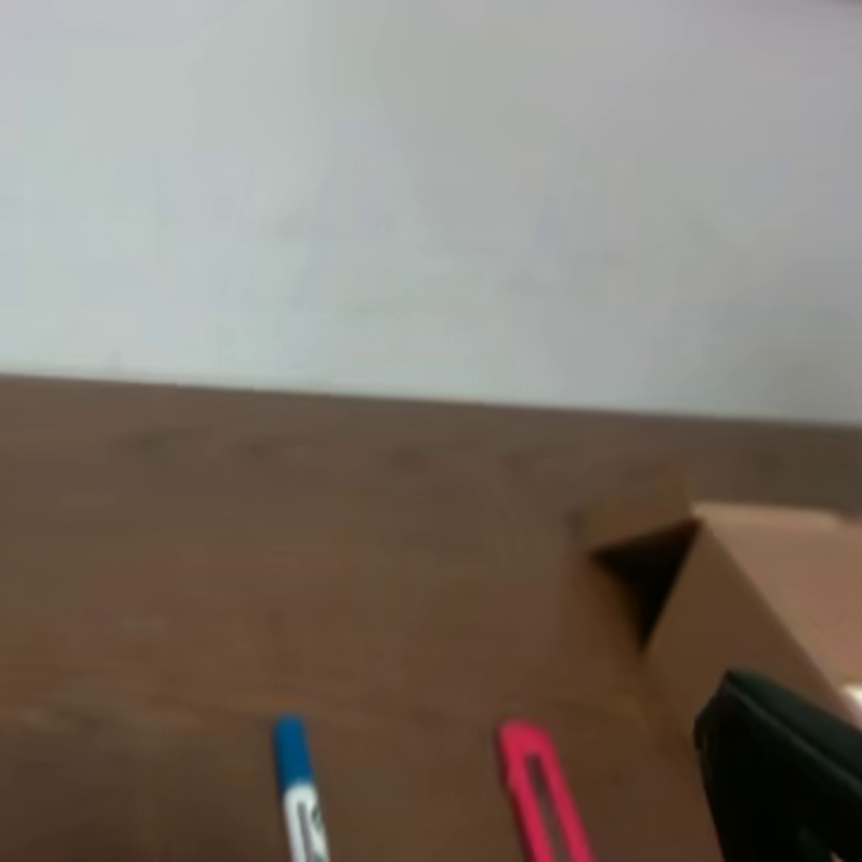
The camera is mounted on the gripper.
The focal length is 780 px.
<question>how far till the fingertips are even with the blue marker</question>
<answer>0.184m</answer>
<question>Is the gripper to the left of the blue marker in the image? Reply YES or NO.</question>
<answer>NO</answer>
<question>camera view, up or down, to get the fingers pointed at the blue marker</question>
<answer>down</answer>
